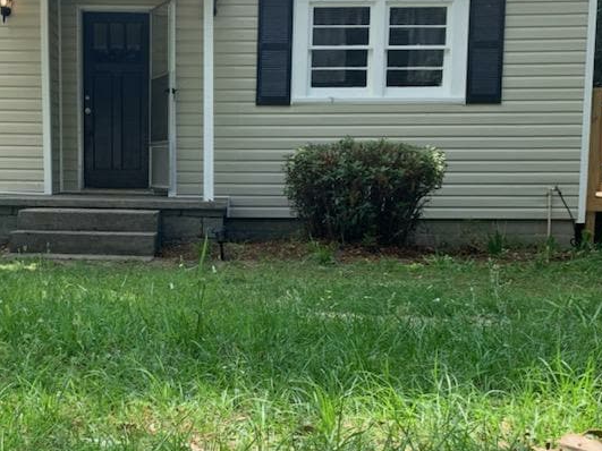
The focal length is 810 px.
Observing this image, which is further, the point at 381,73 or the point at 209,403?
the point at 381,73

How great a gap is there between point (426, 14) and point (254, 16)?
2.02 meters

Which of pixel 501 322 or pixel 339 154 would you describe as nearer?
pixel 501 322

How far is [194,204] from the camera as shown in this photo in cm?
874

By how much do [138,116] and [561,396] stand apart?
832 centimetres

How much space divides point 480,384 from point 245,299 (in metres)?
2.12

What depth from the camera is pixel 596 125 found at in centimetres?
1021

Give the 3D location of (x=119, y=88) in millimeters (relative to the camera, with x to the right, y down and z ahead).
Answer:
(-2313, -1741, 10262)

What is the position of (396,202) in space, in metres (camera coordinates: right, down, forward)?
(0.97, -0.23, 8.64)

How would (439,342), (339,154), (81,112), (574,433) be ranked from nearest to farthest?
(574,433) < (439,342) < (339,154) < (81,112)

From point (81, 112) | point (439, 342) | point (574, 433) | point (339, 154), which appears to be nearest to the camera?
point (574, 433)

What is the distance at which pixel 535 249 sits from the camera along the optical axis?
9.65 m

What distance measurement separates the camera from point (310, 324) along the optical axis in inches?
154

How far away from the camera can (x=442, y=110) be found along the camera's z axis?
993 centimetres

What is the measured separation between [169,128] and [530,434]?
25.5ft

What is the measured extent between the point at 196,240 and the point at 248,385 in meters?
6.13

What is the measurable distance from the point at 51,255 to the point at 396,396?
5880mm

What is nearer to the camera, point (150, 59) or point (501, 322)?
point (501, 322)

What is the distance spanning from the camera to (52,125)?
973cm

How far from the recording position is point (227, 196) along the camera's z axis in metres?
9.82

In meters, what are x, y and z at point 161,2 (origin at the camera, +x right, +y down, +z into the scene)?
(-1.74, -2.76, 10.12)

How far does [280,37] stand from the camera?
9.67 metres

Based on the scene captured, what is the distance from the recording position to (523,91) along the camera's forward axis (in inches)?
394
